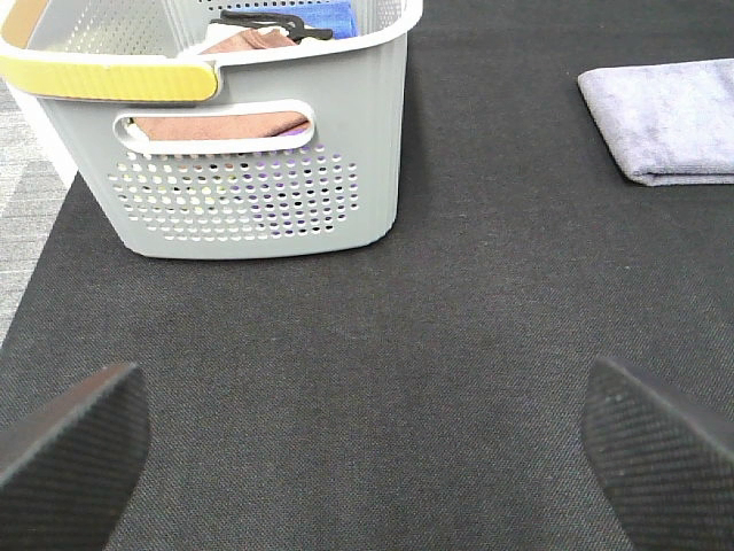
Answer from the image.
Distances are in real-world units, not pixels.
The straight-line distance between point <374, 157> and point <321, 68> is 8 centimeters.
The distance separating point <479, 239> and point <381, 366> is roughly 14 centimeters.
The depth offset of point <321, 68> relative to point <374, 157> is -7 centimeters.
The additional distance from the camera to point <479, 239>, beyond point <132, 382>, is 35 centimeters.
